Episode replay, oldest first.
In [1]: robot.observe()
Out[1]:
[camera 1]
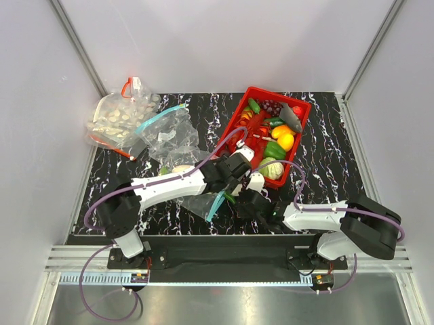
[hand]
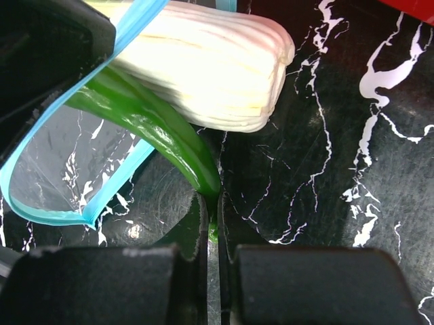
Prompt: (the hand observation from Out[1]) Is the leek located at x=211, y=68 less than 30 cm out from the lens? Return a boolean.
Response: true

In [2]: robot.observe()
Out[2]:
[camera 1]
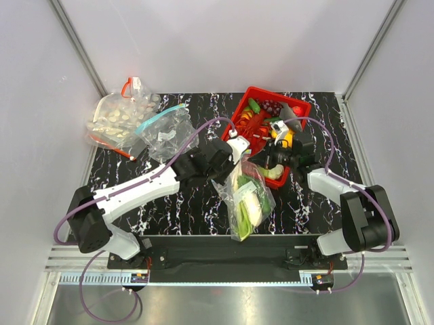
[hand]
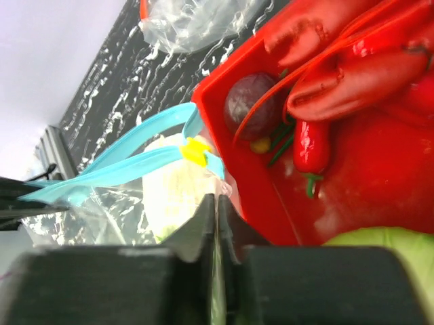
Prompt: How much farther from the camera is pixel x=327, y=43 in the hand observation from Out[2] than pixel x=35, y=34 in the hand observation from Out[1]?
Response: 11.4 cm

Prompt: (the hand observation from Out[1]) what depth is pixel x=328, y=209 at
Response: 14.6 cm

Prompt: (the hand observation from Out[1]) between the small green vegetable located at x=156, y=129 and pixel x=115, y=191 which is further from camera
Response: pixel x=115, y=191

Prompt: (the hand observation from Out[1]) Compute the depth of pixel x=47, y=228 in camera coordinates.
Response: 22.3 cm

